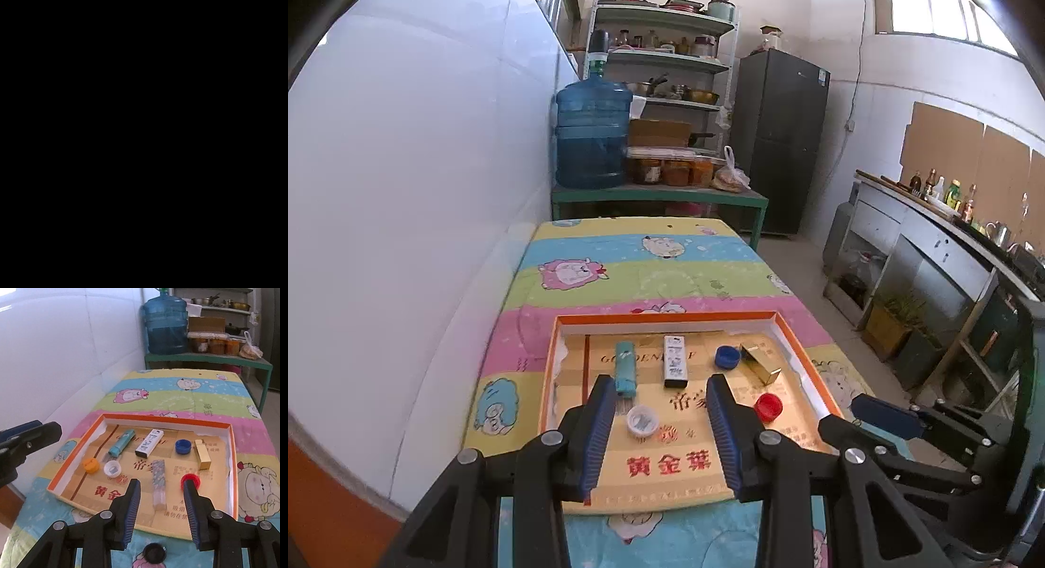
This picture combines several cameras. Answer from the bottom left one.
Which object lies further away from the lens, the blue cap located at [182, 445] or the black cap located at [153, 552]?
blue cap
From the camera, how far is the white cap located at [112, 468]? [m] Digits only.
0.286
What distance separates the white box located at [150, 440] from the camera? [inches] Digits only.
12.5
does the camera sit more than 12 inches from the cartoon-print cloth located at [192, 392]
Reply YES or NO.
YES
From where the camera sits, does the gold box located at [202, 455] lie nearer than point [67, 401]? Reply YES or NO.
YES
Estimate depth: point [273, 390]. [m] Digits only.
1.498
